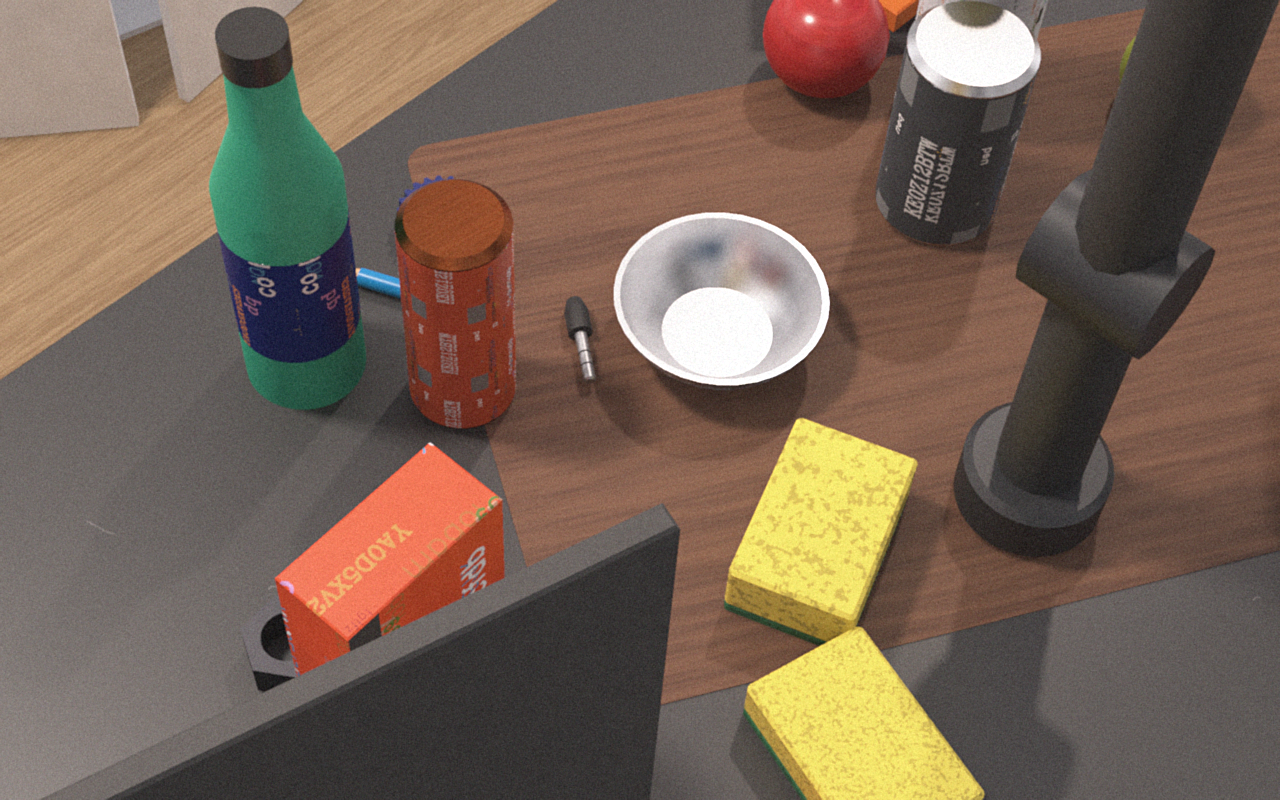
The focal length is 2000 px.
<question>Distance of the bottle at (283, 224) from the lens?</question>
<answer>87.5 cm.</answer>
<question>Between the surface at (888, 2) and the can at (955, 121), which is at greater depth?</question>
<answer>The surface at (888, 2).</answer>
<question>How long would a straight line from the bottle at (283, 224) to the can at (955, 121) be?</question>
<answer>33.5 cm.</answer>
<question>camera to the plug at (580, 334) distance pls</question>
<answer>101.1 cm.</answer>
